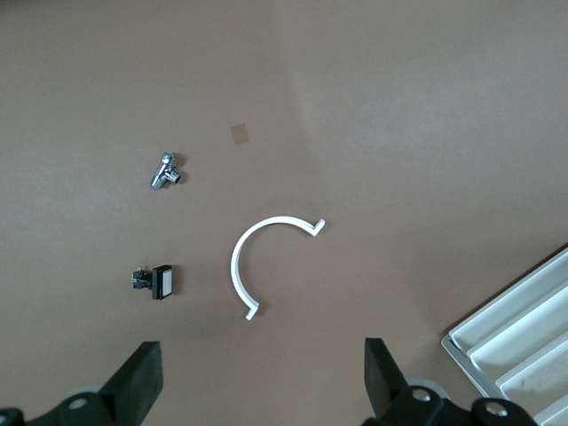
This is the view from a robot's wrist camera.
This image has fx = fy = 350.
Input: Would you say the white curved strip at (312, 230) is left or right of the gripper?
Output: Right
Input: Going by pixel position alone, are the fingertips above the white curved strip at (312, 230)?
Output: No
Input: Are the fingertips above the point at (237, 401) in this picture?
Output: Yes
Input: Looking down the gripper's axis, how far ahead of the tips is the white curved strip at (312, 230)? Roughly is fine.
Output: 37 cm
